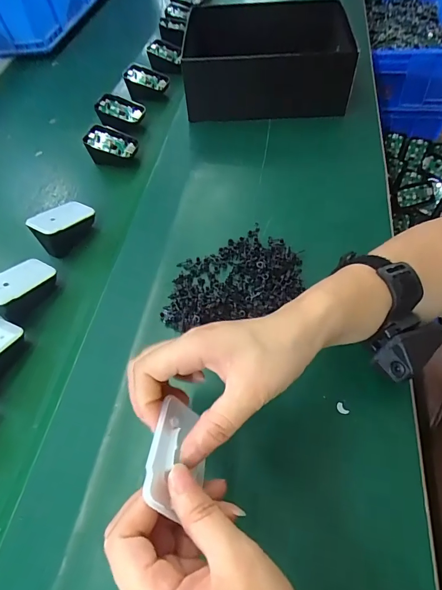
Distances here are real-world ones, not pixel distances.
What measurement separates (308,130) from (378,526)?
0.468 meters

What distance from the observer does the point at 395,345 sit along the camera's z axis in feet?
0.892

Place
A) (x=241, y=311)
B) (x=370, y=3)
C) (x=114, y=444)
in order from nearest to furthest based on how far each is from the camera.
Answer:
(x=114, y=444)
(x=241, y=311)
(x=370, y=3)

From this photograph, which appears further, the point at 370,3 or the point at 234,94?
the point at 370,3

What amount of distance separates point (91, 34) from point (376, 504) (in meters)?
0.836

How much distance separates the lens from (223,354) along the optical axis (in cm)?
22.6

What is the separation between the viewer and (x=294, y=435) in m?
0.302

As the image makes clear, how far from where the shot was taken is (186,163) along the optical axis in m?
0.506

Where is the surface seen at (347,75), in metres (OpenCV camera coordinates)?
(0.169, -0.295, 0.506)

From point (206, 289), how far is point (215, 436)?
187 mm

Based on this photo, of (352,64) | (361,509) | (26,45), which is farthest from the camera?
(26,45)

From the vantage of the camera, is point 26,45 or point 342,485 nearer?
point 342,485

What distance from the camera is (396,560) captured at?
251 millimetres

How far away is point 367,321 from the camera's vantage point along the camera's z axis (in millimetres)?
282

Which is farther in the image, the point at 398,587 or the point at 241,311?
the point at 241,311

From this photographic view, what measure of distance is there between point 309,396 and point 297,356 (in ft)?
0.333

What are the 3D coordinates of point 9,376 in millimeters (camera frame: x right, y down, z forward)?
(-203, 78, 362)

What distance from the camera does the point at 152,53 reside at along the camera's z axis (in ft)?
2.027

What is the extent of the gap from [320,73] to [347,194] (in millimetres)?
177

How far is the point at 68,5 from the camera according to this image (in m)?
0.731

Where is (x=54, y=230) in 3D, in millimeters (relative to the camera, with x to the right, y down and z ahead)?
(-178, -68, 402)

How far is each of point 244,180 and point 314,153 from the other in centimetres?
10.3

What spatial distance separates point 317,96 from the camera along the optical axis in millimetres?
546
